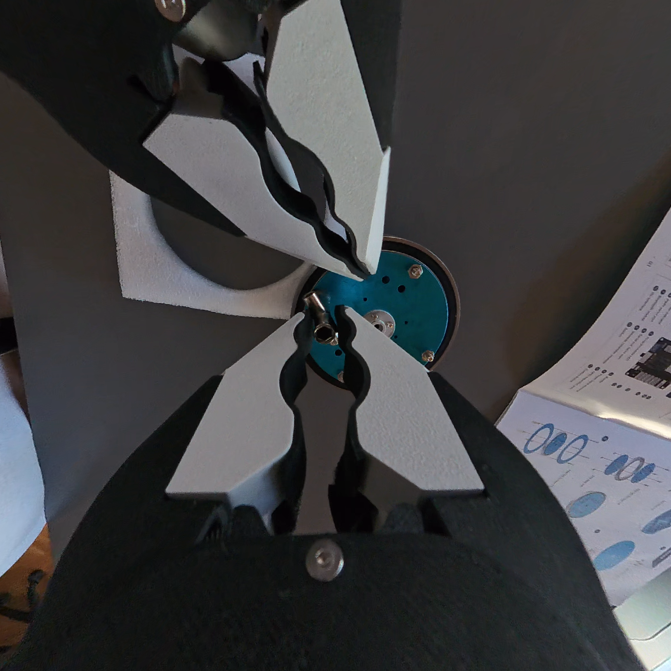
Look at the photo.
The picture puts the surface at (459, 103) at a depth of 15.7 cm.
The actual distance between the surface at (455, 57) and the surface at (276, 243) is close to 12.5 cm.
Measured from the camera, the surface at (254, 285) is 18.6 cm away.
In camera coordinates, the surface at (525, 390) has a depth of 23.0 cm.
